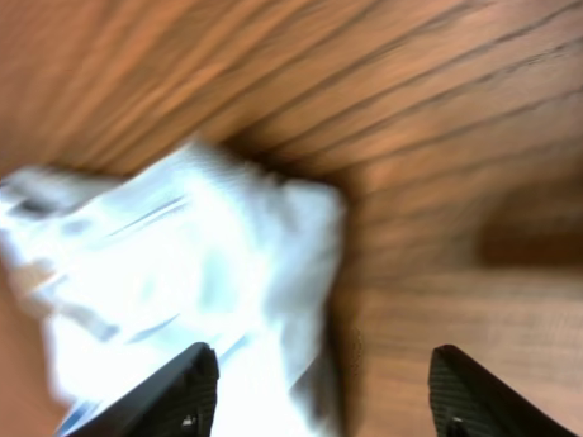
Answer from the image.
What is the depth value of the spot at (339, 269)?
1) 2.6 inches 2) 5.3 inches 3) 0.6 inches 4) 1.2 inches
2
Check whether the spot at (318, 20) lies at a greater depth than the spot at (265, 422).
1) No 2) Yes
1
Determine whether the spot at (208, 31) is located at a distance greater than 4 inches from the camera.
1) Yes 2) No
1
Estimate the distance from the camera to the spot at (114, 305).
1) 7.6 inches 2) 3.1 inches 3) 4.9 inches 4) 11.9 inches
1
how far away is the spot at (358, 164) from the camera in this shot
1) 2.2 inches 2) 18.7 inches 3) 9.2 inches 4) 4.5 inches
4
Guess how far the spot at (551, 112) is from the lens.
1) 2.1 inches 2) 1.4 inches 3) 0.9 inches 4) 3.2 inches
4
Let me check the distance from the spot at (114, 305) to the spot at (318, 20).
1) 15.0 inches 2) 9.6 inches 3) 6.1 inches
3
